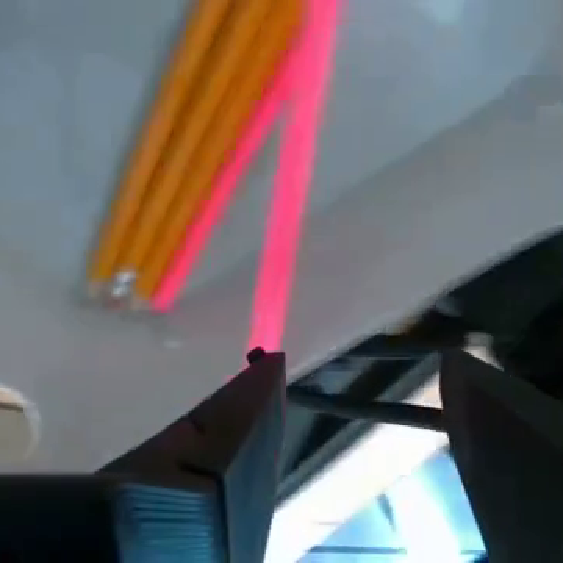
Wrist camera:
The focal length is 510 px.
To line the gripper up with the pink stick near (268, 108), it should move 2 centimeters left and 5 centimeters up.
